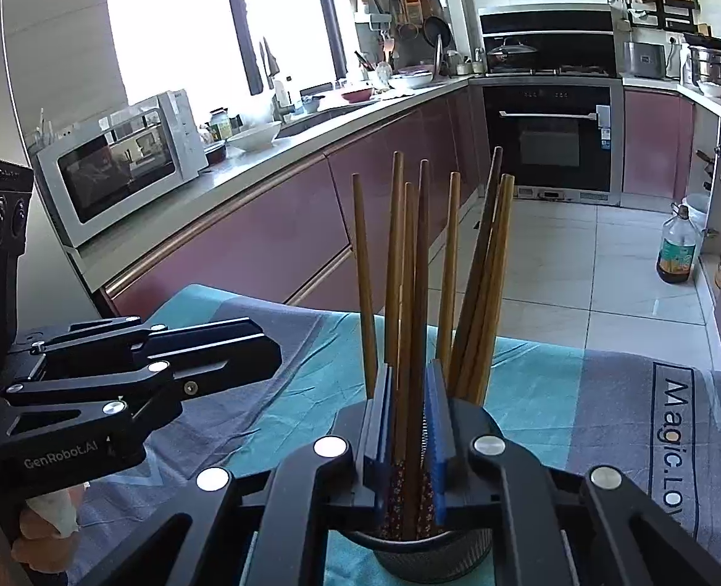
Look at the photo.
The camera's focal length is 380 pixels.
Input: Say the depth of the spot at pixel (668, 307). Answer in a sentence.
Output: That's 1.139 meters.
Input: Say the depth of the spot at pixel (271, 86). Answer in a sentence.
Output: That's 1.390 meters.
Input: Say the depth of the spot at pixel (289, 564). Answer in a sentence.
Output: That's 0.045 meters.
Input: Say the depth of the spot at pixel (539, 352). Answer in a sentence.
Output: That's 0.285 meters.
